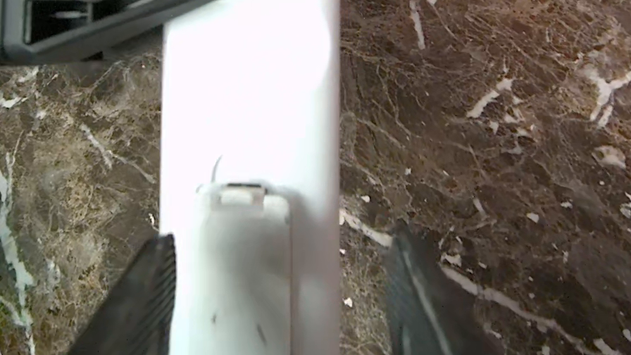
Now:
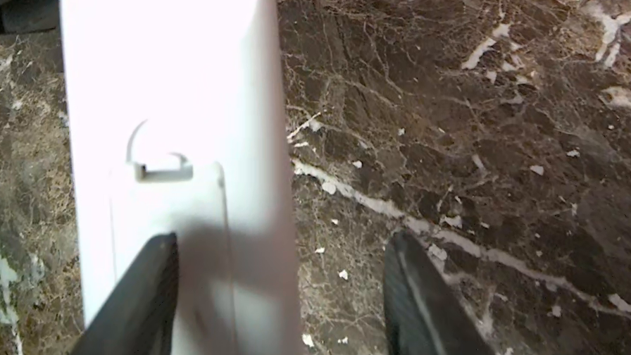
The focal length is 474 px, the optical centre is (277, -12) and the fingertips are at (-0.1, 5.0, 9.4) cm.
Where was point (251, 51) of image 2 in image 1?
[321, 101]
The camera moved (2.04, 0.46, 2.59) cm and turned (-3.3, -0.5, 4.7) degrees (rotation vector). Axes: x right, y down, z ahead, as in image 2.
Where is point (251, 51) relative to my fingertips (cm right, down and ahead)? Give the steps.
Same point in image 1: (321, 101)
Lens distortion: small
Corrected for the turn = (321, 101) rotated by (3.3, 0.5, -4.7) degrees = (333, 69)
Shift in x = 333 - 251 = 82 px
Pixels from centre = 333 - 277 = 56 px
Depth = (focal length * move right - pixels from centre * move ahead) / shift = (474 * 2.04 - 56 * 2.59) / 82 = (966.96 - 145.04) / 82 = 821.92 / 82 = 10.0 cm
Right of the camera = (x - centre x) * depth / focal length = (251 - 277) * 10.0 / 474 = -0.5 cm
Down from the camera = (y - centre y) * depth / focal length = (51 - (-12)) * 10.0 / 474 = 1.3 cm
From the fingertips = (right, down, depth) - fingertips = (-0.5, 1.3, 10.0) - (-0.1, 5.0, 9.4) = (-0.4, -3.7, 0.6) cm
If I closed now, would that point be between the fingertips? no
